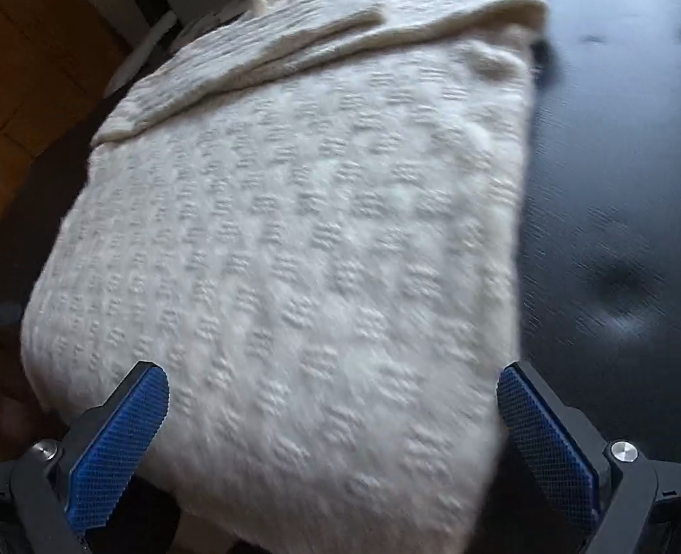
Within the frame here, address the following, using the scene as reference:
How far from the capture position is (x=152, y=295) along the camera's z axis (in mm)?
215

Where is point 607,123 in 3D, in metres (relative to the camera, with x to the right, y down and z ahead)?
(0.129, -0.071, 0.151)

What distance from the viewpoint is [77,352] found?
23.3 centimetres

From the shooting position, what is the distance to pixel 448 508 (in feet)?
0.364

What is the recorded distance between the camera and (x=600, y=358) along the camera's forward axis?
4.53 inches

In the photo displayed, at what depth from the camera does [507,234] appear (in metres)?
0.142

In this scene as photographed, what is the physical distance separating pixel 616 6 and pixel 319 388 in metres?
0.303

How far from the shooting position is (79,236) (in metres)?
0.319

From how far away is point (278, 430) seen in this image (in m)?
0.145

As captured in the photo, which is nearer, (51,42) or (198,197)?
(198,197)

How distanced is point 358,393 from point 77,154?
69.6 centimetres

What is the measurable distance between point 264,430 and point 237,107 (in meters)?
0.242

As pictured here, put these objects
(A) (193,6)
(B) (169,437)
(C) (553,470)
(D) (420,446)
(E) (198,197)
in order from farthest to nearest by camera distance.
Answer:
(A) (193,6) → (E) (198,197) → (B) (169,437) → (D) (420,446) → (C) (553,470)

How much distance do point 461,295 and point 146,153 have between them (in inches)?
12.58

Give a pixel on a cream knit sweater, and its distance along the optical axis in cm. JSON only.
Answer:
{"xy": [297, 233], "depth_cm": 18.7}

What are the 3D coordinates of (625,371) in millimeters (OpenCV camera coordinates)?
(96, 33, 108)

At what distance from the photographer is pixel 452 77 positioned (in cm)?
19.6

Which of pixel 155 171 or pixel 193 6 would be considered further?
pixel 193 6
